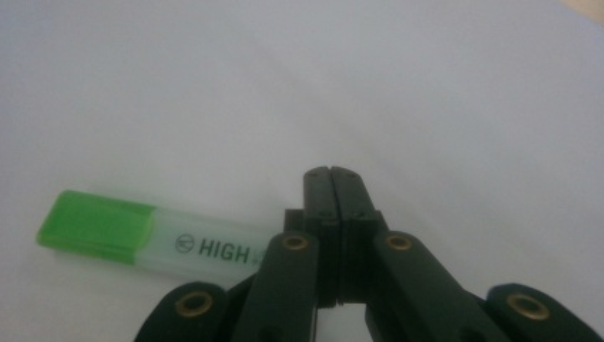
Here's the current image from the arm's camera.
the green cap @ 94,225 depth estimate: 12 centimetres
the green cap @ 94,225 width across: 2 centimetres
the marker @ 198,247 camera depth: 12 centimetres
